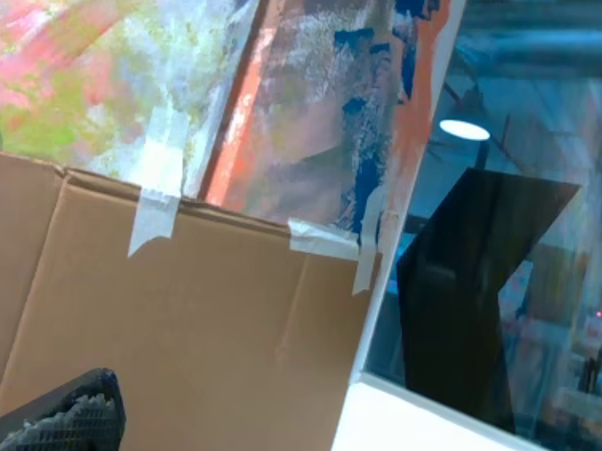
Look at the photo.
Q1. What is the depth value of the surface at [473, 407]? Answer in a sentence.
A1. Seen from the camera, the surface at [473, 407] lies at a depth of 85.7 centimeters.

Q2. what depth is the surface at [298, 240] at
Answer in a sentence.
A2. From where the picture was taken, the surface at [298, 240] is about 77.5 centimeters away.

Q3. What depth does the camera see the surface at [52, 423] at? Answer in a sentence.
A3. In camera coordinates, the surface at [52, 423] has a depth of 8.2 centimeters.

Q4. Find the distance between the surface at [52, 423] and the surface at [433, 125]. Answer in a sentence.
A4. The real-world distance between the surface at [52, 423] and the surface at [433, 125] is approximately 98.0 centimeters.

